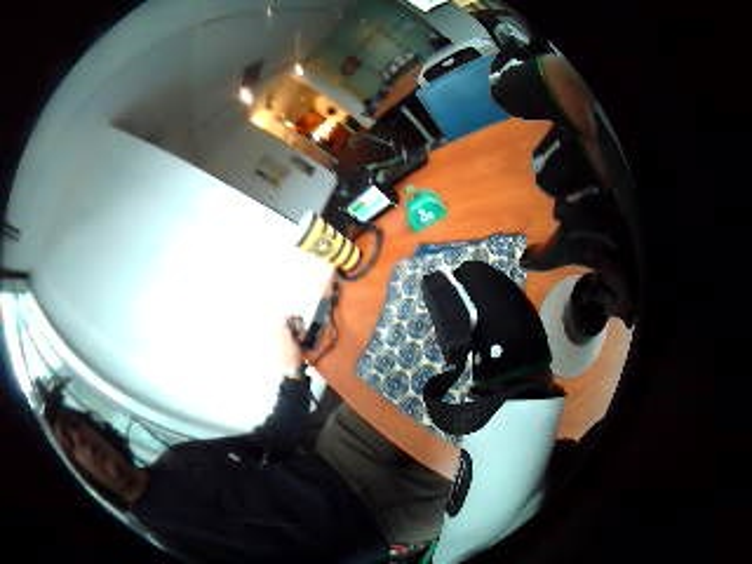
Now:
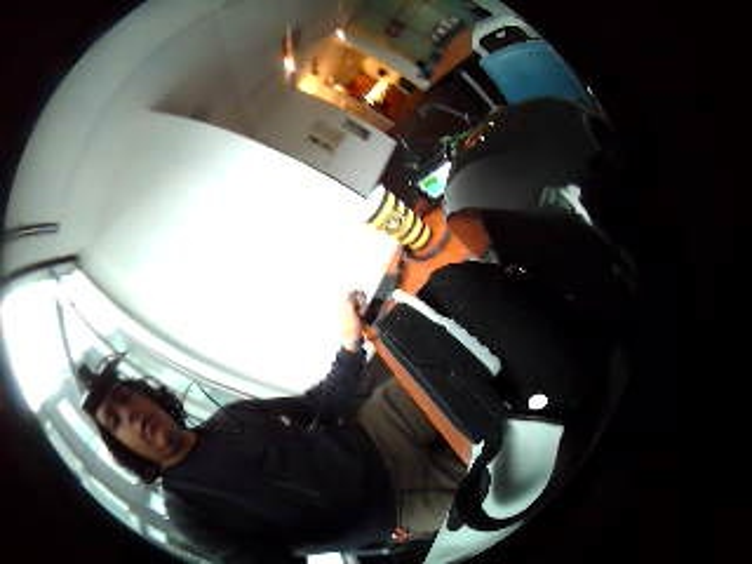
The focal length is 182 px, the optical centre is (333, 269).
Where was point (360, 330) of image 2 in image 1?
[301, 355]
